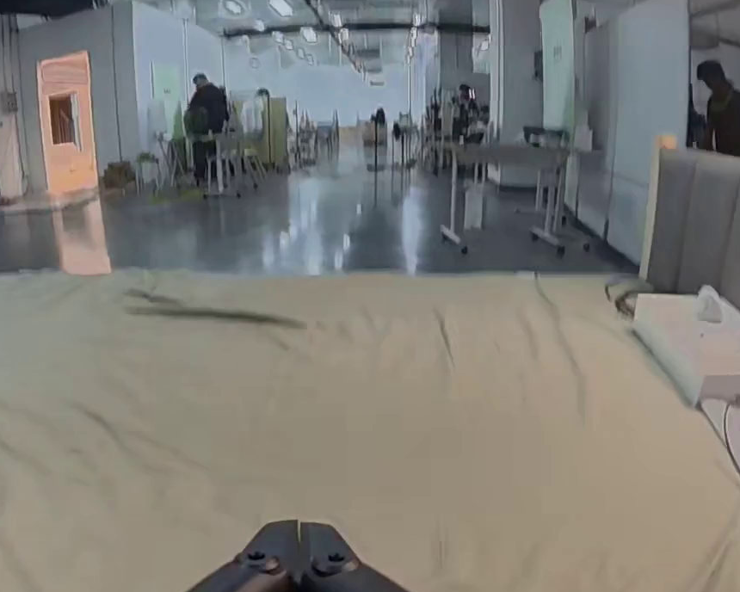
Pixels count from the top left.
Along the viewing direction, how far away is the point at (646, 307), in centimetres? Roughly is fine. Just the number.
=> 84
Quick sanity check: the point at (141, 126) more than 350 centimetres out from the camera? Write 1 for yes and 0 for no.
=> 1
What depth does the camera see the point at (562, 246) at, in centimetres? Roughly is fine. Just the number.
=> 342
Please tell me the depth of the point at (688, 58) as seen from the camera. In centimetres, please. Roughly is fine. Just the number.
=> 213
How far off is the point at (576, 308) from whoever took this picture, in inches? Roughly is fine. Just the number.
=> 39
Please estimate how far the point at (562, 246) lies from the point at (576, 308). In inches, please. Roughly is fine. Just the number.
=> 104
